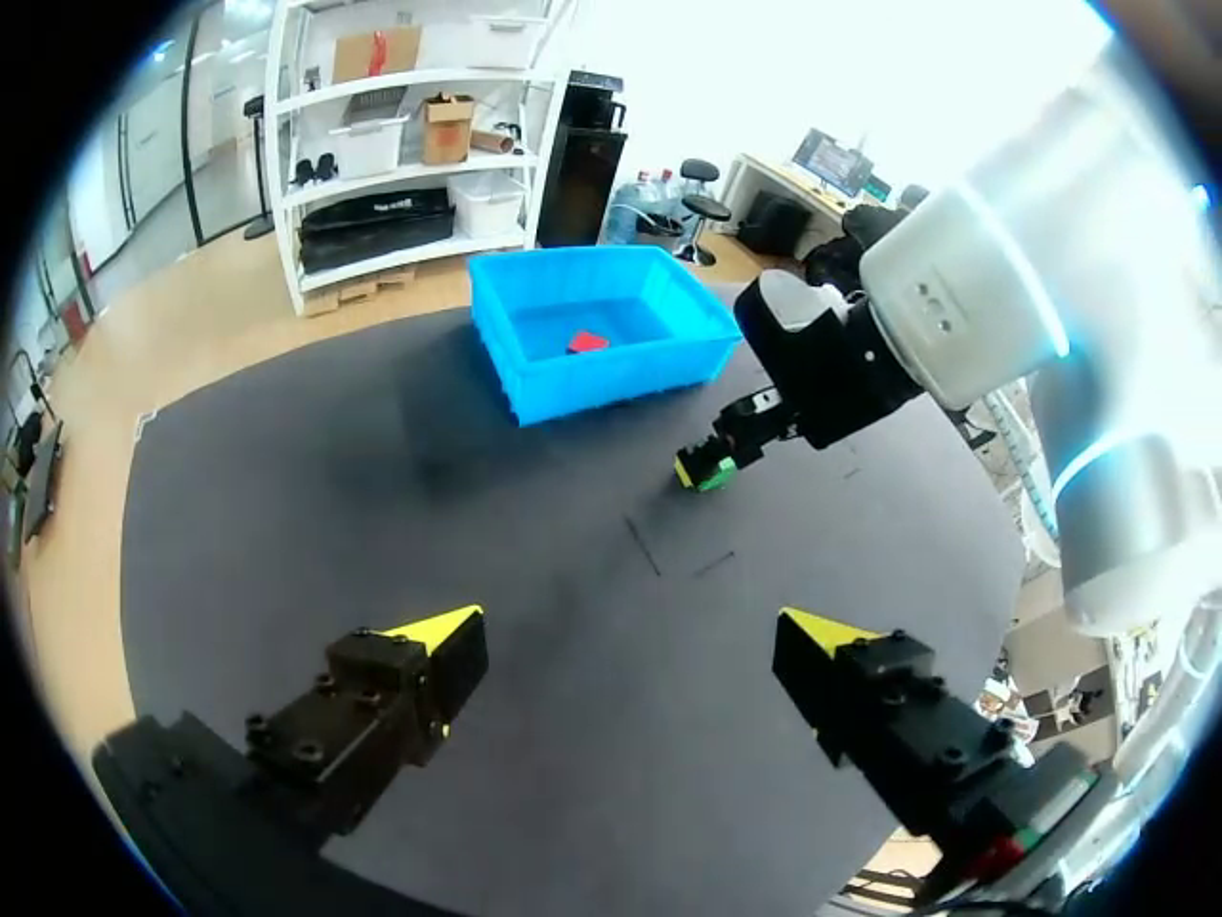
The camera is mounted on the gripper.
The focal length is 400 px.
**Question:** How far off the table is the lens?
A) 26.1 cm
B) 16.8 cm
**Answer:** A

